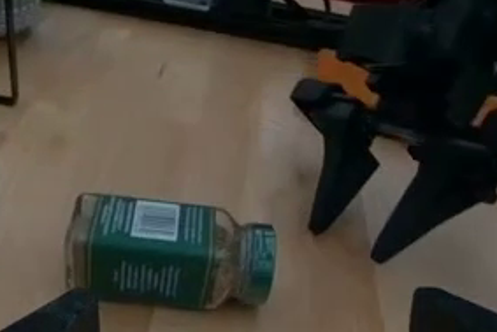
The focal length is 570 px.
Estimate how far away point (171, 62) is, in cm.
53.6
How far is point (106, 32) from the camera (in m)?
0.57
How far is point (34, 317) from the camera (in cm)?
9.0
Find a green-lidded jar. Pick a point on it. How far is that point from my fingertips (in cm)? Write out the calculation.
Where the fingertips would meet: pixel (258, 314), depth ≈ 11.0 cm
Green-lidded jar: pixel (157, 252), depth ≈ 28.2 cm
Forward = object depth - fingertip depth = 28.2 - 11.0 = 17.2 cm
Right of the fingertips ≈ -3.4 cm
Down from the fingertips ≈ -0.1 cm
Distance = √(forward² + right² + down²) = √(17.2² + (-3.4)² + (-0.1)²) = 17.5 cm
